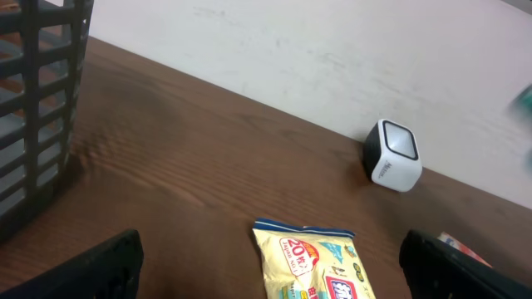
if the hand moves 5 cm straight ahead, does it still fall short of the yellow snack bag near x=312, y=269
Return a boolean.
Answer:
True
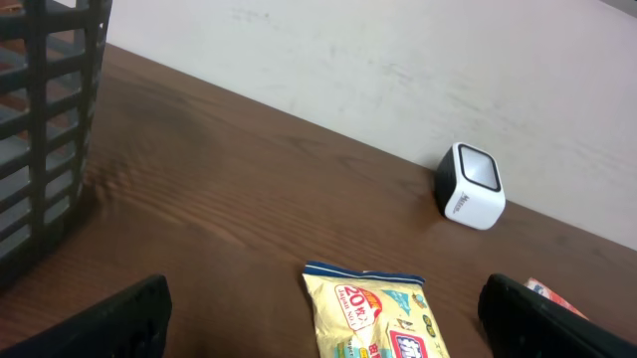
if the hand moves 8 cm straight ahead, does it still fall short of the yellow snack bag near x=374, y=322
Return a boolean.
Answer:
True
